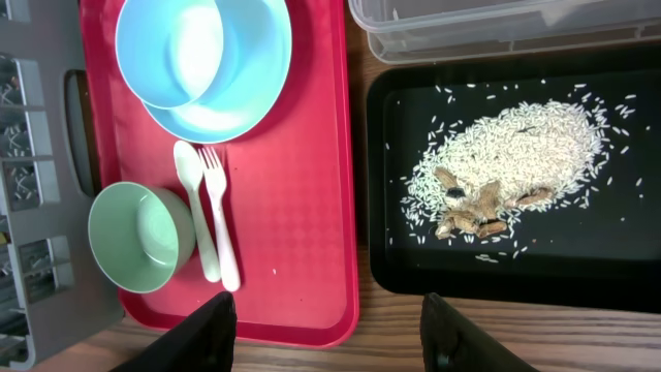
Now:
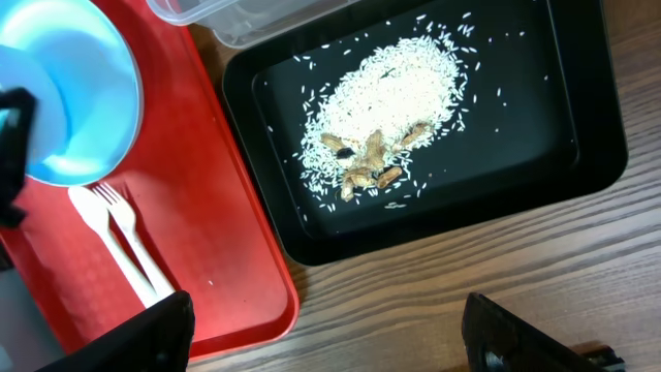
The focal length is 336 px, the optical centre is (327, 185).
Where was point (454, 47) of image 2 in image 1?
[606, 124]
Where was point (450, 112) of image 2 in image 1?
[578, 186]
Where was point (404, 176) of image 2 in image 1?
[506, 233]
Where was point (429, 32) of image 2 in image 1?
[583, 102]
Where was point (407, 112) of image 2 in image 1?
[534, 172]
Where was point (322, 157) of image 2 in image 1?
[429, 189]
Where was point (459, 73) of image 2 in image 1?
[601, 151]
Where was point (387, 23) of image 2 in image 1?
[542, 81]
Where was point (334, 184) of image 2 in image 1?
[432, 218]
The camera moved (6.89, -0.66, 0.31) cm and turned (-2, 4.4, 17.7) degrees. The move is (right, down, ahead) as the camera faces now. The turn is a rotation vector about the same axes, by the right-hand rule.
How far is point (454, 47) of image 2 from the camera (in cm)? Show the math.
In image 1: (606, 124)
Lens distortion: small
Without the rotation = (606, 124) rotated by (2, -4.4, -17.7) degrees = (537, 41)
Shift in x = 537 − 454 = 83 px
Pixels from centre = 537 − 327 = 210 px
Depth = (focal length × move right − pixels from centre × move ahead) / shift = (336 × 6.89 − 210 × 0.31) / 83 = (2315.04 − 65.1) / 83 = 2249.94 / 83 = 27.1 cm
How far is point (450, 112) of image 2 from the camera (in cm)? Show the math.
In image 1: (578, 186)
Lens distortion: small
Without the rotation = (578, 186) rotated by (2, -4.4, -17.7) degrees = (529, 106)
Shift in x = 529 − 450 = 79 px
Pixels from centre = 529 − 327 = 202 px
Depth = (focal length × move right − pixels from centre × move ahead) / shift = (336 × 6.89 − 202 × 0.31) / 79 = (2315.04 − 62.62) / 79 = 2252.42 / 79 = 28.5 cm
